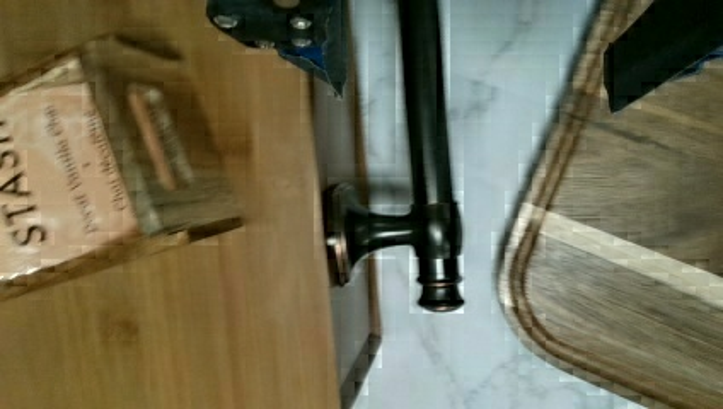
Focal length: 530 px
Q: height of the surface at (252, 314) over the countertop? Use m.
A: 0.126 m.
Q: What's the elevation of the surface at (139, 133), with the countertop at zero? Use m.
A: 0.176 m.
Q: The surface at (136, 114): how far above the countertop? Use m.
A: 0.173 m.
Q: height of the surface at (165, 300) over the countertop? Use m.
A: 0.126 m.
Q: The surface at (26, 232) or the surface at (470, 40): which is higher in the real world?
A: The surface at (26, 232).
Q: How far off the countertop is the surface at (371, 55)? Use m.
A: 0.000 m.
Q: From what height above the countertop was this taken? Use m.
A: 0.341 m.
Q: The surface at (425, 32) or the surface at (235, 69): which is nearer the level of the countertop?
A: The surface at (425, 32).
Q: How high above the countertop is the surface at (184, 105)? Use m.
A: 0.139 m.
